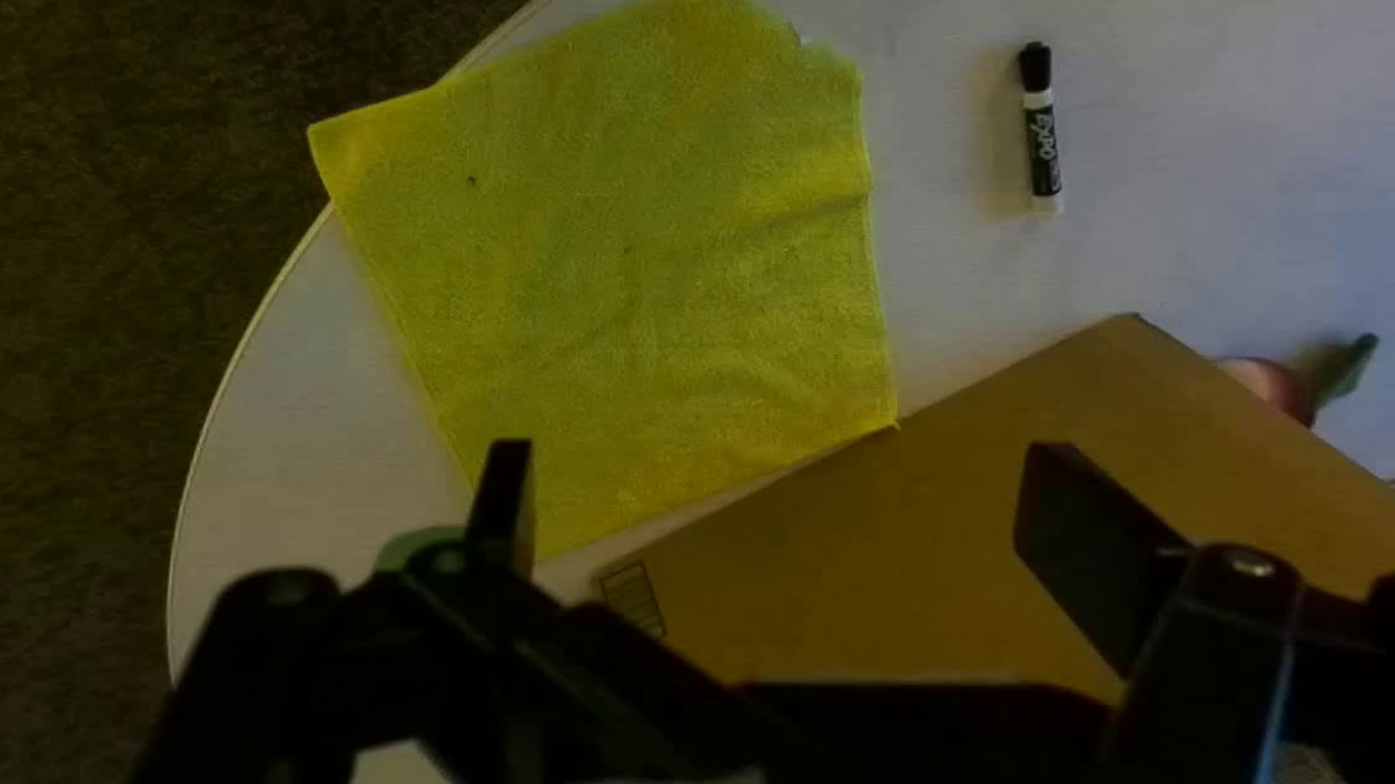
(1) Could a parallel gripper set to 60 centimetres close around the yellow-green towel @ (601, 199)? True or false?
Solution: True.
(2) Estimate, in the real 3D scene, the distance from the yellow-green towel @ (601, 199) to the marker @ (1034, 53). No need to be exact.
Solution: ~29 centimetres
